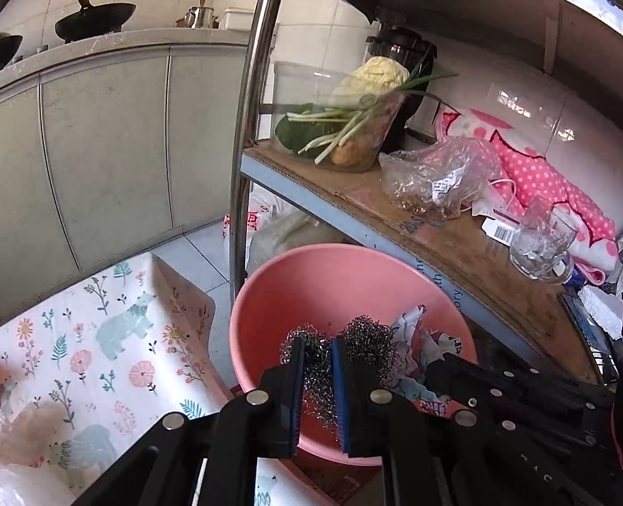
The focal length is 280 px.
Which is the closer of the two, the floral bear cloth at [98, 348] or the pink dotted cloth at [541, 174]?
The floral bear cloth.
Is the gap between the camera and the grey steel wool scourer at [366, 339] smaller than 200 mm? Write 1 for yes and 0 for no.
1
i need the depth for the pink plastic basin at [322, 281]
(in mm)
Estimated at 312 mm.
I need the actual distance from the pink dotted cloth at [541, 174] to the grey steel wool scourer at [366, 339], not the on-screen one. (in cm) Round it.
Around 48 cm, point to point.
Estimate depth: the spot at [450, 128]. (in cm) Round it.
About 49 cm.
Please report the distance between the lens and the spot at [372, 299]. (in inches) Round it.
13 in or so.
